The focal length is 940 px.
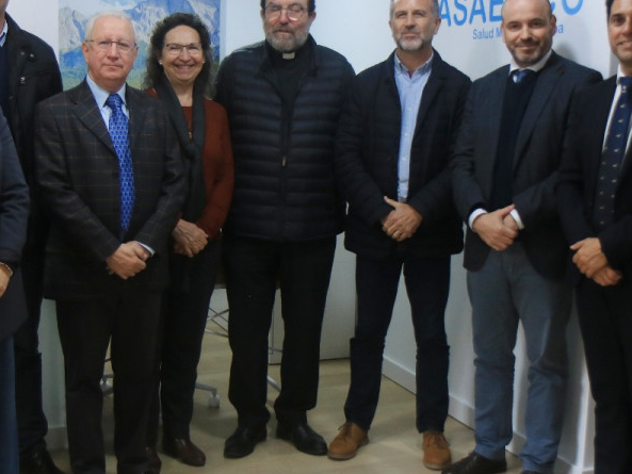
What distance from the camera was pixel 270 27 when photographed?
3617 mm

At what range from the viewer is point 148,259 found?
10.2ft

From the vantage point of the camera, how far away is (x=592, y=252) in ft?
9.58

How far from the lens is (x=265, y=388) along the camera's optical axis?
390 centimetres

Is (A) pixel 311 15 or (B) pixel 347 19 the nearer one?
(A) pixel 311 15

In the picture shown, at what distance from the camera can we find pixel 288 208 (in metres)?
3.60

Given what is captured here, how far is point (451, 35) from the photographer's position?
4337 mm

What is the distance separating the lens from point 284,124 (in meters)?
3.61

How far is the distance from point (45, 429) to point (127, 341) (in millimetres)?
615

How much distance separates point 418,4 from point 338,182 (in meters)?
0.73

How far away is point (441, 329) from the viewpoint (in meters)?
3.74

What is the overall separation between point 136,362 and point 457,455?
1.44 metres

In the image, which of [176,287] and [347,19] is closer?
[176,287]

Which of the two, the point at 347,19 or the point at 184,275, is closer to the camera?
the point at 184,275

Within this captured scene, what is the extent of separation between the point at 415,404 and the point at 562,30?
6.27 feet

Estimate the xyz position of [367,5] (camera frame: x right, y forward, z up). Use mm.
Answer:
(271, 5062, 1232)

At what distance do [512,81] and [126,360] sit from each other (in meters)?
1.68

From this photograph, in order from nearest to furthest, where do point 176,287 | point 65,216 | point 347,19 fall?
point 65,216
point 176,287
point 347,19

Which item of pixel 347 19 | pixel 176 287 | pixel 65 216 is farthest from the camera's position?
pixel 347 19

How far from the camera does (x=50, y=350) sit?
3692 mm

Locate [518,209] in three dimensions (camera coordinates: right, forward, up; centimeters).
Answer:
(69, 326, 9)

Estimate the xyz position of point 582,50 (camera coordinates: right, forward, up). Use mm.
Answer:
(961, 3455, 673)

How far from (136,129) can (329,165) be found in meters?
0.87
